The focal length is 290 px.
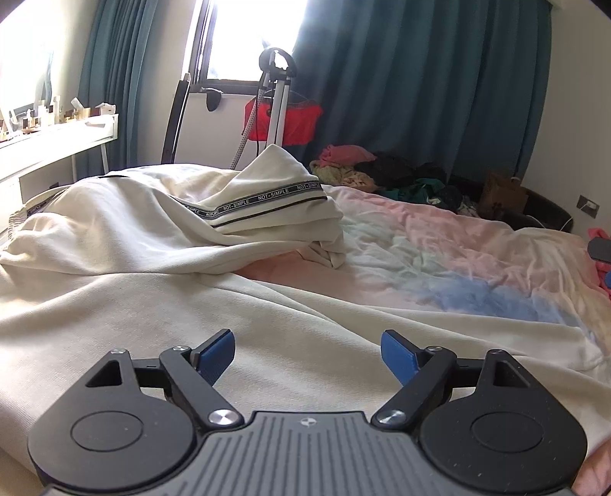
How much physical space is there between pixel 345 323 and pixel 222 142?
63.37 inches

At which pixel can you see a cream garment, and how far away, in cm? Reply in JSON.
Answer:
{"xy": [160, 297], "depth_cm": 23.7}

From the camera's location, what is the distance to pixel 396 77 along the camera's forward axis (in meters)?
1.40

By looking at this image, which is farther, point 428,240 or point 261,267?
point 428,240

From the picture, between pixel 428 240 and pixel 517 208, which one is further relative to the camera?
pixel 517 208

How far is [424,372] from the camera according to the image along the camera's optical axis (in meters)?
0.08

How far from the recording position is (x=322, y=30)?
1.25 metres

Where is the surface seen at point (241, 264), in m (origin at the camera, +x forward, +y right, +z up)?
(0.299, -0.068, -0.017)

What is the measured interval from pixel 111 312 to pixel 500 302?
0.55 metres

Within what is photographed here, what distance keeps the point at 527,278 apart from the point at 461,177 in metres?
1.39

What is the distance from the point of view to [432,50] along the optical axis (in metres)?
1.30

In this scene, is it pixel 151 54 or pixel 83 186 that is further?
pixel 151 54

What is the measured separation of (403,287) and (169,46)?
189.8 cm

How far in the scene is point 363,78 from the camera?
4.641 ft

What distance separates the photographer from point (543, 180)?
57.65 inches

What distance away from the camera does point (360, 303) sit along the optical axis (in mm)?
345

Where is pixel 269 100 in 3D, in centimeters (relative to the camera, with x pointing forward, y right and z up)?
(108.6, -15.0, 62.1)

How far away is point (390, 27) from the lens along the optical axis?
1.25 m

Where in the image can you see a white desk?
(57, 144)

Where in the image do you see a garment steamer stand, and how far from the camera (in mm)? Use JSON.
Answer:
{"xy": [277, 98], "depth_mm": 1005}
